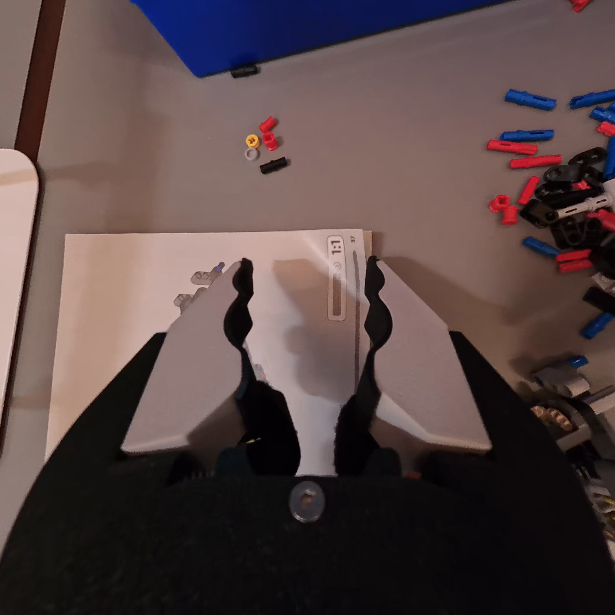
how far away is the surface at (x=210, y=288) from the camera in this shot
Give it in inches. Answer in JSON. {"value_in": 4.4}
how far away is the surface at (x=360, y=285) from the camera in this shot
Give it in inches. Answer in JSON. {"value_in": 6.3}
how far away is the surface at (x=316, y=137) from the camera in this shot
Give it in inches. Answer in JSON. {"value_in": 6.7}
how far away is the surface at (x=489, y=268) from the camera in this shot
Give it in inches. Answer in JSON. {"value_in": 6.0}
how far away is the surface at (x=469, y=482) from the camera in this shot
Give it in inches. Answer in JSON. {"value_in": 2.2}
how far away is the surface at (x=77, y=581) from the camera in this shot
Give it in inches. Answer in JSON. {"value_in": 1.7}
